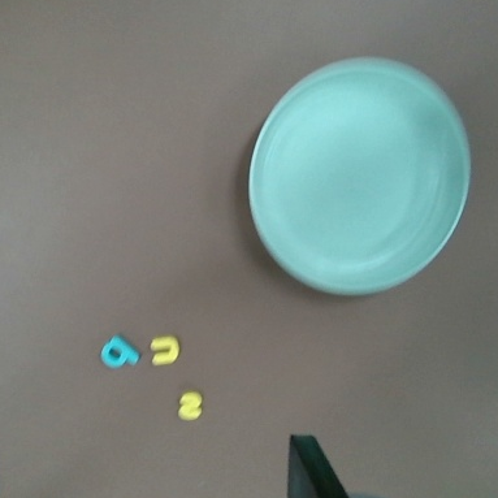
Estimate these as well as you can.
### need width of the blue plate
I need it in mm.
197

